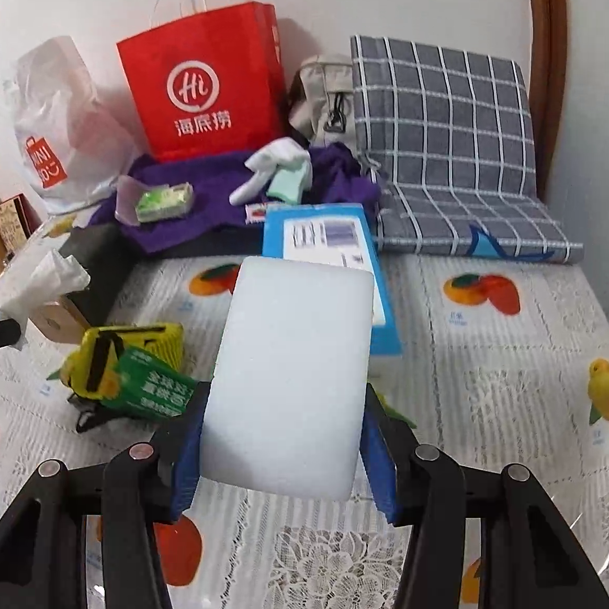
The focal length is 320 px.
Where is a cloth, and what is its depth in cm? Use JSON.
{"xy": [337, 182], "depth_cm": 36.3}
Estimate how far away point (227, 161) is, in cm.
45.8
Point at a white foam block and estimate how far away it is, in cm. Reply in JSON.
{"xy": [284, 408], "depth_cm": 9.3}
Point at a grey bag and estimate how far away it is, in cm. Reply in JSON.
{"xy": [323, 85], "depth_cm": 38.5}
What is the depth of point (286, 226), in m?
0.261
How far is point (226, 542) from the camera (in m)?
0.160
